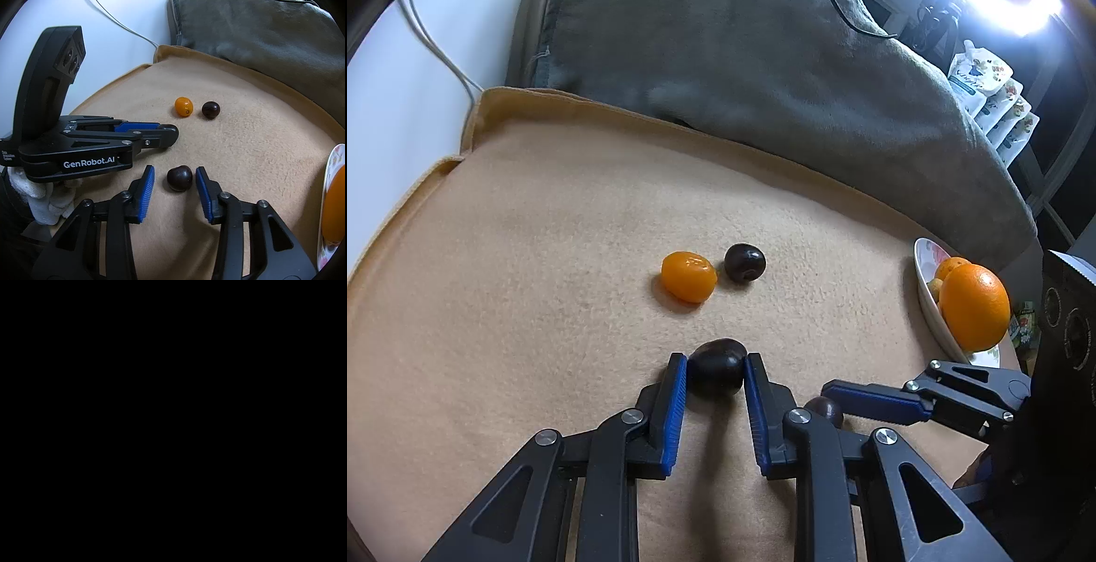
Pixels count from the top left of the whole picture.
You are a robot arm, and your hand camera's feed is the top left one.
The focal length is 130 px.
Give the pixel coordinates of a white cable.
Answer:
[129,28]

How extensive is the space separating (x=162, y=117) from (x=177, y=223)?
0.439ft

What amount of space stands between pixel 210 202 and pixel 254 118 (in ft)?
0.434

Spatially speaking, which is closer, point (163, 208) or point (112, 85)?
point (163, 208)

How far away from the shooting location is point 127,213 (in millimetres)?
65

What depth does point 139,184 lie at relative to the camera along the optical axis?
9.2cm

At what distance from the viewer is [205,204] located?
7.8cm

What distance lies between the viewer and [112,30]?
0.195 m

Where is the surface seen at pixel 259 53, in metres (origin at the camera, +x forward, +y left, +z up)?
(0.153, -0.141, 0.136)

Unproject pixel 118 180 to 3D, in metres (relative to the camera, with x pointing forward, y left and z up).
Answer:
(0.136, 0.062, -0.050)

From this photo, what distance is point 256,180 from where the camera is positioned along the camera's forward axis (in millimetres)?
109

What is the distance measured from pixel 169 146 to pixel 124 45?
0.260m

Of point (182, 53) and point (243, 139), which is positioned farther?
point (182, 53)

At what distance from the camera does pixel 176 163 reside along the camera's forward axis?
5.51 inches

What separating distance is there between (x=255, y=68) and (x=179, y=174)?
223mm

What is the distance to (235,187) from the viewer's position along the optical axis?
111 millimetres

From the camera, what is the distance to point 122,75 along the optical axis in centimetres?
27.8

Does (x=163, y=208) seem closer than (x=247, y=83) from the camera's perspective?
Yes
